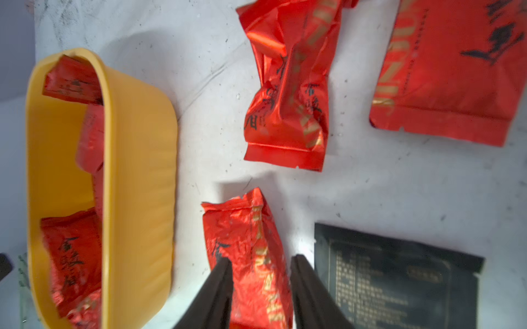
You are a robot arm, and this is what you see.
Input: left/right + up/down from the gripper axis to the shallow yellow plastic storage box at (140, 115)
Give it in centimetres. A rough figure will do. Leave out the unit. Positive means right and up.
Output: -9, 5
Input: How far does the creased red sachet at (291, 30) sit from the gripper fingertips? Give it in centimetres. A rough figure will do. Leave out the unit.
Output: 11
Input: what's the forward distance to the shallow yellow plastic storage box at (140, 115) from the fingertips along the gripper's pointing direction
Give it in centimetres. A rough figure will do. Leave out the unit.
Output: 7
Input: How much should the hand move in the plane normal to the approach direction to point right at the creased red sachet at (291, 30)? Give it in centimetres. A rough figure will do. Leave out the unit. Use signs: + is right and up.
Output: 2, 10
